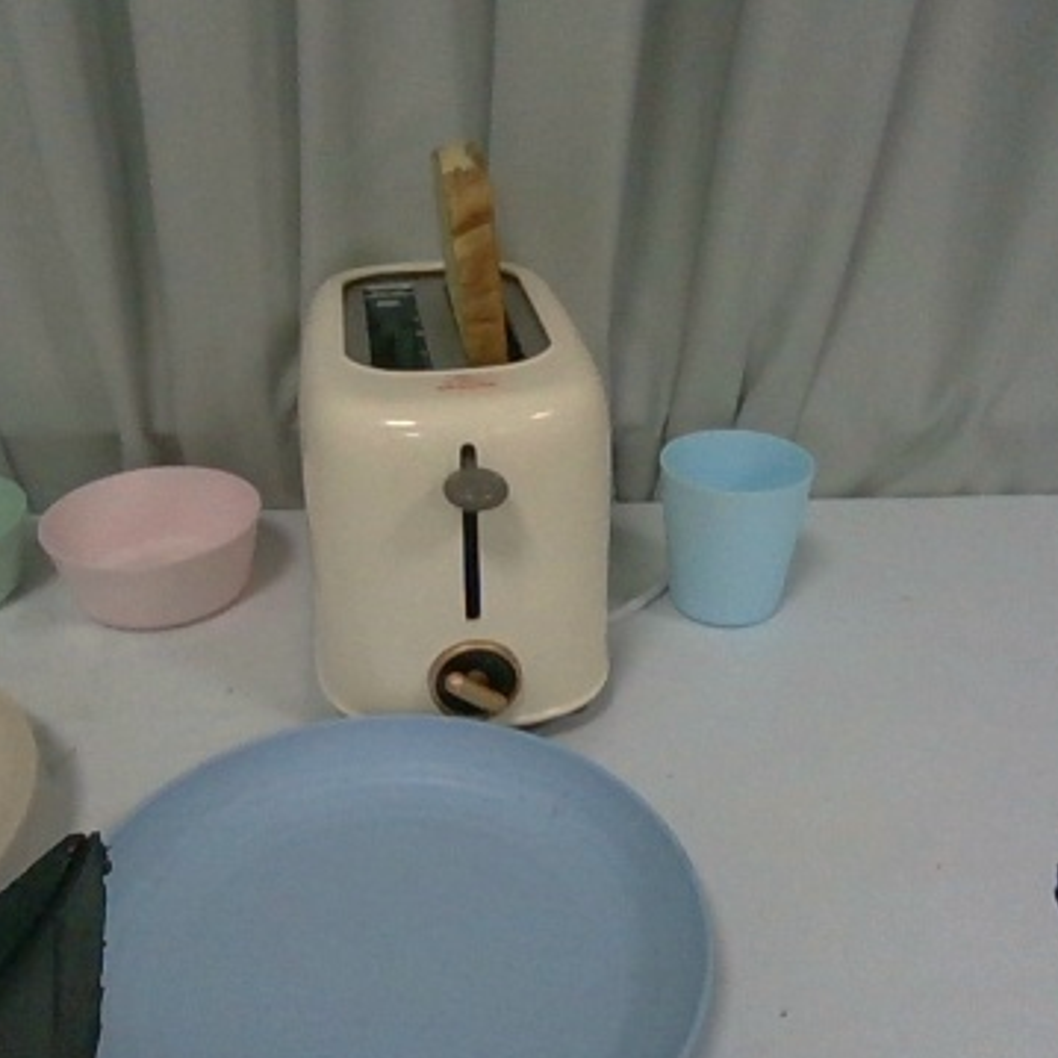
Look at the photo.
[request] In the real world, how wide is the cream toaster?
(1) 0.125 metres (2) 0.273 metres
[reply] 1
[request] Length of the cream toaster (longest side)?
(1) 0.178 metres (2) 0.294 metres (3) 0.483 metres
[reply] 1
[request] What is the distance between the camera and the blue plate?
(1) 0.188 metres (2) 0.896 metres (3) 0.086 metres (4) 0.410 metres
[reply] 4
[request] Quick one: depth of the cream toaster?
(1) 0.150 metres (2) 0.768 metres (3) 0.259 metres (4) 0.446 metres
[reply] 4
